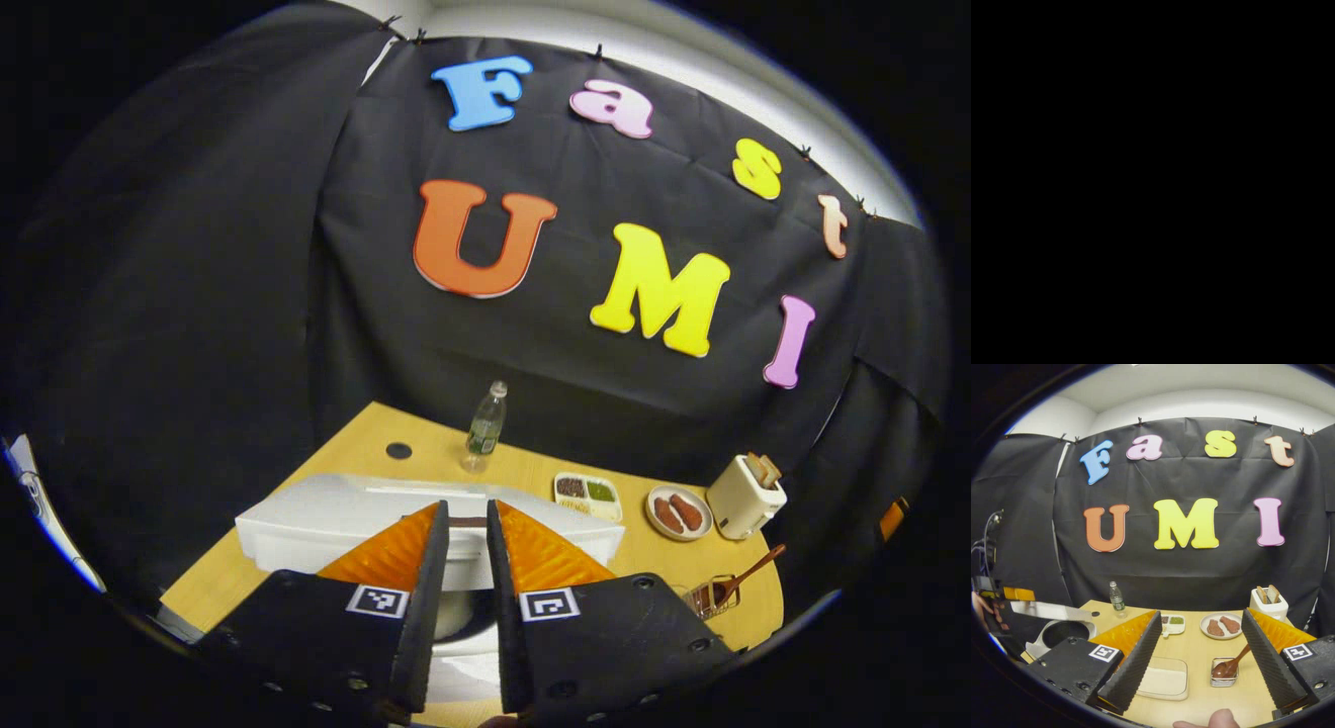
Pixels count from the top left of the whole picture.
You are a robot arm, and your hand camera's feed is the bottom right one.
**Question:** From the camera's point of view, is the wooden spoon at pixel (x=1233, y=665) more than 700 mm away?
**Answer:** no

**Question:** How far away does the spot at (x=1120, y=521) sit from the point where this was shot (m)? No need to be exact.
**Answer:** I'd say 0.93 m.

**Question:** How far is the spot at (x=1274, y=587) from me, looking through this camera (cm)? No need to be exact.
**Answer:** 51 cm from the camera.

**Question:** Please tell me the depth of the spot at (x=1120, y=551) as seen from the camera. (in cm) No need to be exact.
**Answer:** 94 cm, roughly.

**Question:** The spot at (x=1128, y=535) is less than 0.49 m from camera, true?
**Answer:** no

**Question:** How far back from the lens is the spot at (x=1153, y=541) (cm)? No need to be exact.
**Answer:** Roughly 89 cm.

